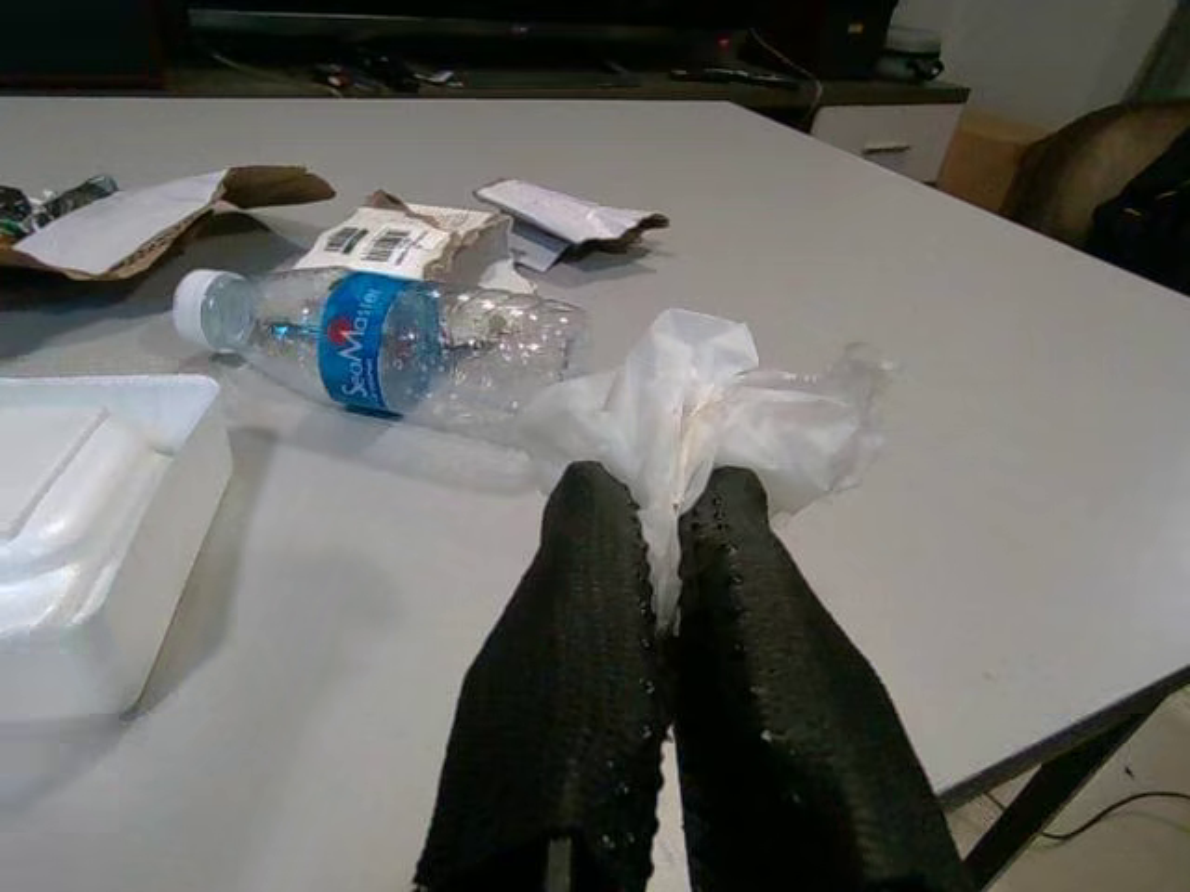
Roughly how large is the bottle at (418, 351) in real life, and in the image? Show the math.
Physical size: about 15.4 cm
Edge pixels: (174, 314), (571, 375)
Size in pixels = sqrt((571 - 174)^2 + (375 - 314)^2) = 402 px
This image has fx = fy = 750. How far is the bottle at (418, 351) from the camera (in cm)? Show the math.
Depth = focal length * physical size / size in pixels = 750 * 15.4 / 402 = 28.7 cm
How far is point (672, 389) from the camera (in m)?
0.096
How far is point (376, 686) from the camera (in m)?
0.190
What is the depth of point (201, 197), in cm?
34.1
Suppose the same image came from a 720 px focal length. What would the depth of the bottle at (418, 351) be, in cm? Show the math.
Depth = focal length * physical size / size in pixels = 720 * 15.4 / 402 = 27.6 cm
